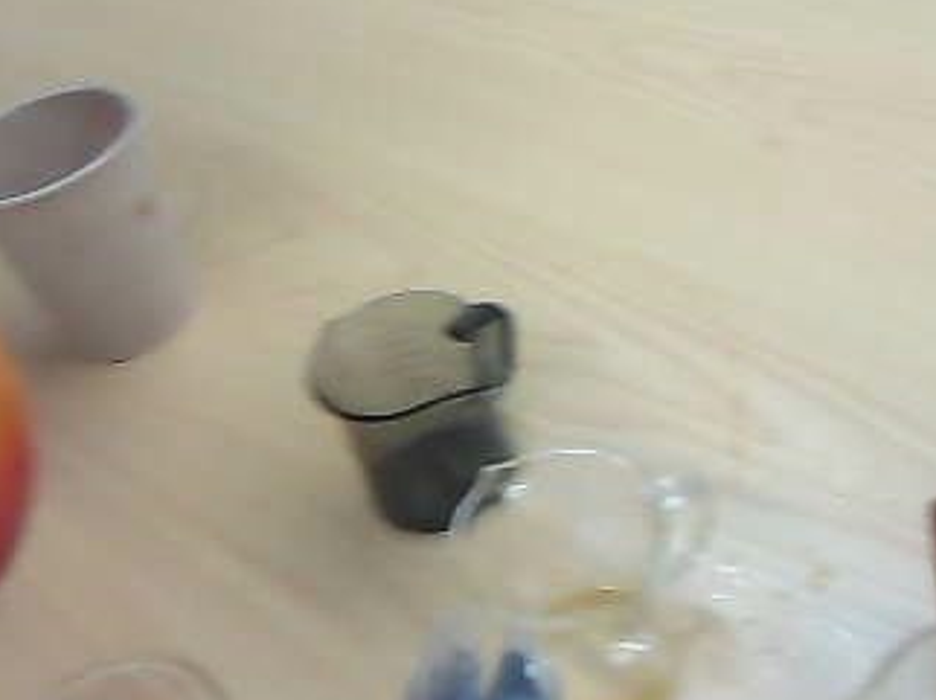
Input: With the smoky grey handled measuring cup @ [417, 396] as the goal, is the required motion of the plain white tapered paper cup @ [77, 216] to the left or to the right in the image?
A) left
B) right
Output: B
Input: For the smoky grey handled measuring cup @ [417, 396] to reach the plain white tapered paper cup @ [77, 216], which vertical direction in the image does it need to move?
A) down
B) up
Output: B
